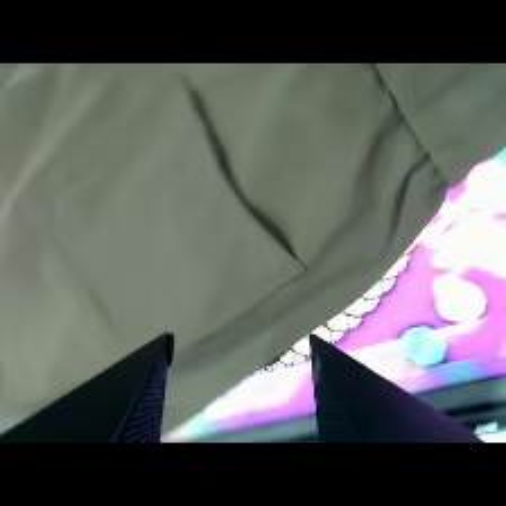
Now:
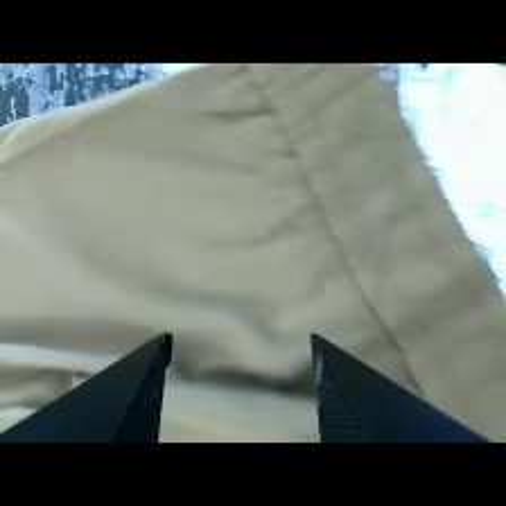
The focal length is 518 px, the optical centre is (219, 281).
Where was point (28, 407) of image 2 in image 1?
[36, 275]
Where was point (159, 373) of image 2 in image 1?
on the gripper
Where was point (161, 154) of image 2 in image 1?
out of view
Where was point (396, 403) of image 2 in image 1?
on the gripper
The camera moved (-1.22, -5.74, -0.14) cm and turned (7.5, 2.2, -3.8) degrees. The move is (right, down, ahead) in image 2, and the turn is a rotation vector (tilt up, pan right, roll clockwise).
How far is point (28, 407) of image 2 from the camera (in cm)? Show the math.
In image 1: (36, 275)
Lens distortion: small
Without the rotation = (36, 275) rotated by (-7.5, -2.2, 3.8) degrees = (11, 330)
Shift in y = 330 - 407 = -77 px
Pixels from centre = 330 - 281 = 49 px
Depth = (focal length · move down - pixels from centre · move ahead) / shift = (518 · (-5.74) - 49 · (-0.14)) / (-77) = (-2973.32 - (-6.86)) / (-77) = -2966.46 / (-77) = 38.5 cm
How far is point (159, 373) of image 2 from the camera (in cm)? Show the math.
In image 1: it moves with the camera, so can't triangulate
Depth by eye ≈ 15.0 cm
